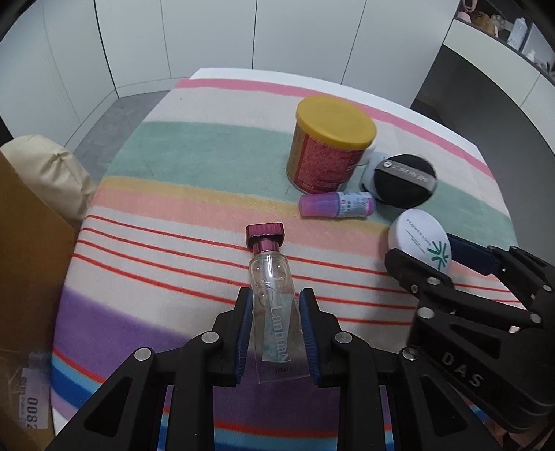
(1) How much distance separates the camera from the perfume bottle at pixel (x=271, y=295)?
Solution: 112 millimetres
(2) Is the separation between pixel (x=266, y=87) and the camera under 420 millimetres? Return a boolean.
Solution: True
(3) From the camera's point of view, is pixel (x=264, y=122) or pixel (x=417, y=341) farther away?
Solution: Pixel (x=264, y=122)
